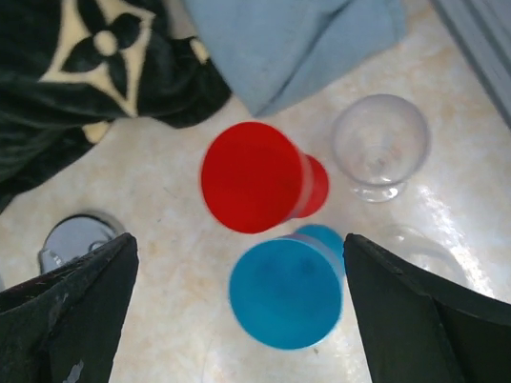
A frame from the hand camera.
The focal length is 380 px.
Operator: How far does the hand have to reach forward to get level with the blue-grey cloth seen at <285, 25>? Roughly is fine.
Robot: 32 cm
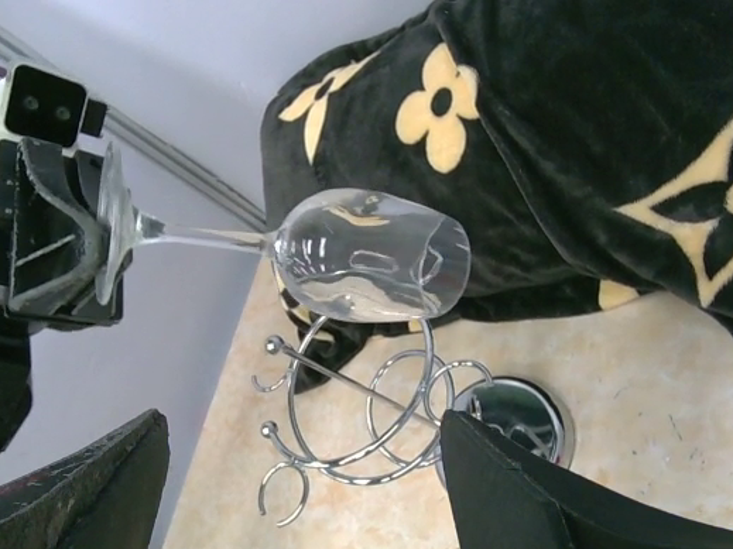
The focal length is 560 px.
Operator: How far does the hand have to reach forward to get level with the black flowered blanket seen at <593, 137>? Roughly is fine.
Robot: 31 cm
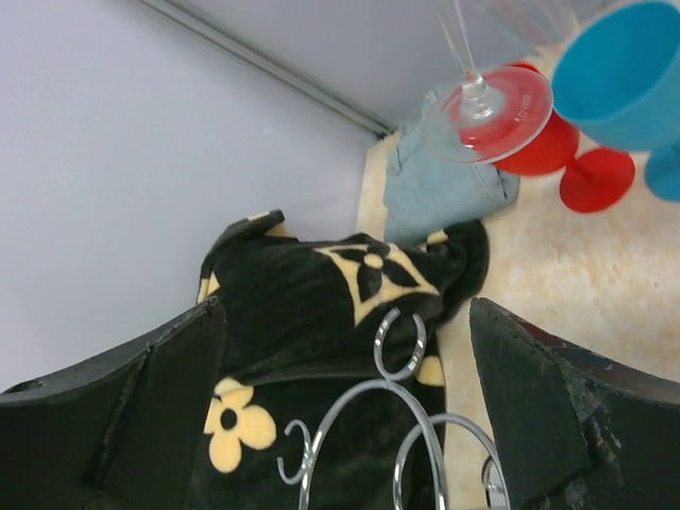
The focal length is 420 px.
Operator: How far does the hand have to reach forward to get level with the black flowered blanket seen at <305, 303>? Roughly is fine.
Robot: 19 cm
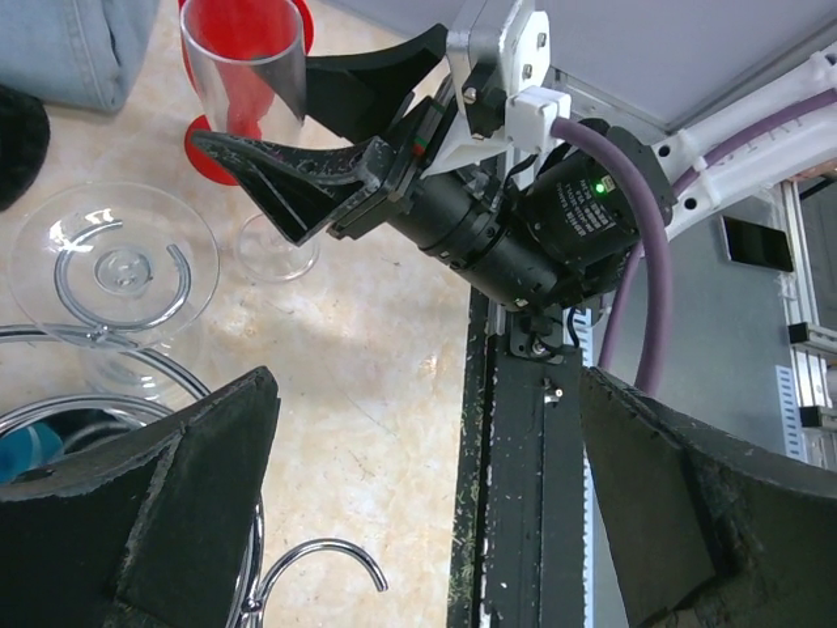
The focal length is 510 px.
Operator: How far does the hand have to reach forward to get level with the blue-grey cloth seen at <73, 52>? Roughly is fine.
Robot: 32 cm
